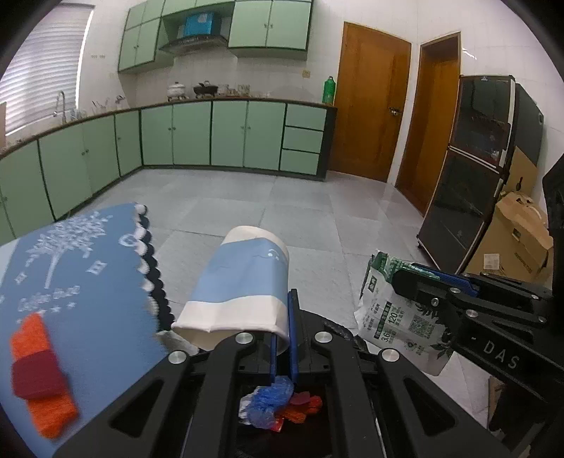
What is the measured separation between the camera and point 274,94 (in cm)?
203.4

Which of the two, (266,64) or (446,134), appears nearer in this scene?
(446,134)

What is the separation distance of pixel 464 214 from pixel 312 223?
36.86 inches

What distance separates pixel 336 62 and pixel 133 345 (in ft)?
8.96

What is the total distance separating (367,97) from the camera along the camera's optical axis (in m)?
1.95

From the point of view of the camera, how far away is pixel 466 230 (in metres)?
0.82

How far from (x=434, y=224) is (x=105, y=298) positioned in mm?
1471

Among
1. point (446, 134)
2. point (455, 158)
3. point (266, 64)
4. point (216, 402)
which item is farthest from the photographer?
point (266, 64)

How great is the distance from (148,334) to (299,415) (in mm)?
479

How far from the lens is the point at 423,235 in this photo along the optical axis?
120.0cm

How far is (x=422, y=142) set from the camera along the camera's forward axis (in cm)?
196.9

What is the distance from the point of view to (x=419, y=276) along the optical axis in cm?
11.7

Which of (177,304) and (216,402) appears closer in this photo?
(216,402)

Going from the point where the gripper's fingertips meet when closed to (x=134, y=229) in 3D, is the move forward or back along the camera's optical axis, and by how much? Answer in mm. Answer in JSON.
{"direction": "forward", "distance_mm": 139}

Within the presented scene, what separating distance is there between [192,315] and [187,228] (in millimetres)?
1194

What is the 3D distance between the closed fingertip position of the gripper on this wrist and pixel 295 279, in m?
0.83

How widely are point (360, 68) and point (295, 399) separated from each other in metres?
2.83

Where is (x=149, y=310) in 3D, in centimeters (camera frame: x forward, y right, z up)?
(17.5, -12.9, -6.8)

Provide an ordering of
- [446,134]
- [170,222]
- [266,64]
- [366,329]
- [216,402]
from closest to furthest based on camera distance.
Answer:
[216,402] → [366,329] → [170,222] → [446,134] → [266,64]

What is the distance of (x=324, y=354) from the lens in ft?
0.23

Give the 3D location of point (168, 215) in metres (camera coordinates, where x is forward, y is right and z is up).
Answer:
(1.285, -0.751, 0.165)

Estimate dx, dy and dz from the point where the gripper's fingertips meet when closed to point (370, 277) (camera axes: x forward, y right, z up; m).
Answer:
(0.059, 0.083, -0.001)

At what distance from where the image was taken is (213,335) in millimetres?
95

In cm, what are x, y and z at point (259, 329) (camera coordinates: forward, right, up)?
(8.5, -0.9, -3.8)

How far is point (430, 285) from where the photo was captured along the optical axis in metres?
0.11

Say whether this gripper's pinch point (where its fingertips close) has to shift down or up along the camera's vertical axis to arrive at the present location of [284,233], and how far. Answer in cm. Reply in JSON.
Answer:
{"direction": "up", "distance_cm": 7.3}

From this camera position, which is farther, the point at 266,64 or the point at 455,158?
the point at 266,64
